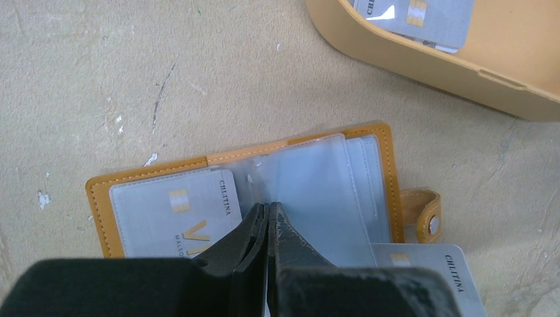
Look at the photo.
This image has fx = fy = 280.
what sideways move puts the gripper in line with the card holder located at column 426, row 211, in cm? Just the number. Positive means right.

8.3

